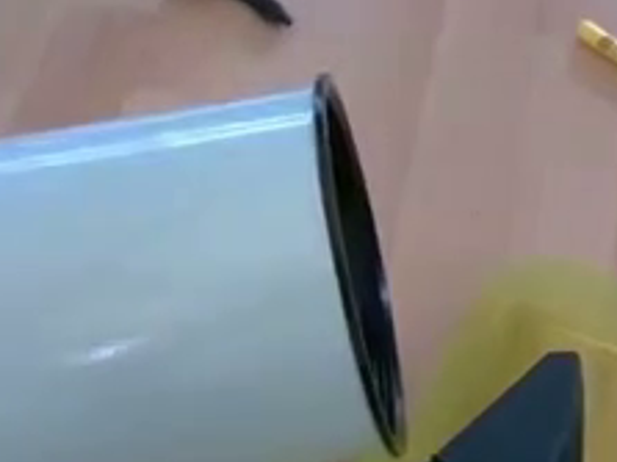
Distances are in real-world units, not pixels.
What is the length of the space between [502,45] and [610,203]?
0.102 meters

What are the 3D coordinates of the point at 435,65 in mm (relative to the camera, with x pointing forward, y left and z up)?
(434, -62, 81)

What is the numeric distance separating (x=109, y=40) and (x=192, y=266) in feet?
0.944

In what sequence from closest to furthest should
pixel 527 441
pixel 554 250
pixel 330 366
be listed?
pixel 527 441, pixel 330 366, pixel 554 250

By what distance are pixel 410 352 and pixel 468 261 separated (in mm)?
47

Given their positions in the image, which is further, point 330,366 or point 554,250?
point 554,250

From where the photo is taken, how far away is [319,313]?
21.5 cm

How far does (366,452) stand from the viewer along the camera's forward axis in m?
0.238

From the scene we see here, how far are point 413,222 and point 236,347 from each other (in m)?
0.190

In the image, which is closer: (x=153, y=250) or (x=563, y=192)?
(x=153, y=250)

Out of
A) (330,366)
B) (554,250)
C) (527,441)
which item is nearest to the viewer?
(527,441)

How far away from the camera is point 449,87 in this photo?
426mm

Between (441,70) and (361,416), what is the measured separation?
0.245 m

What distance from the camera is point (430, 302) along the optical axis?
37.7cm

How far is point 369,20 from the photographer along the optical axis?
455mm

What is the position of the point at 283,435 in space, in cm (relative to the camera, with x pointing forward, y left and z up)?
(23.1, 0.5, -5.1)

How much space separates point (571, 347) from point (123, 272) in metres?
0.201

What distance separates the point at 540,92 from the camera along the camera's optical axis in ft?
1.359

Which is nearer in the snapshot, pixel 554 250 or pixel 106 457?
pixel 106 457

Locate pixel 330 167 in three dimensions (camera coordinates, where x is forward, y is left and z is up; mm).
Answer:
(219, -6, 15)

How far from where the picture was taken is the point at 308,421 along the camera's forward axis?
22.8cm

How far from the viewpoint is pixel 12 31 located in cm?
49.4

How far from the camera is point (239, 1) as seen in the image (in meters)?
0.477
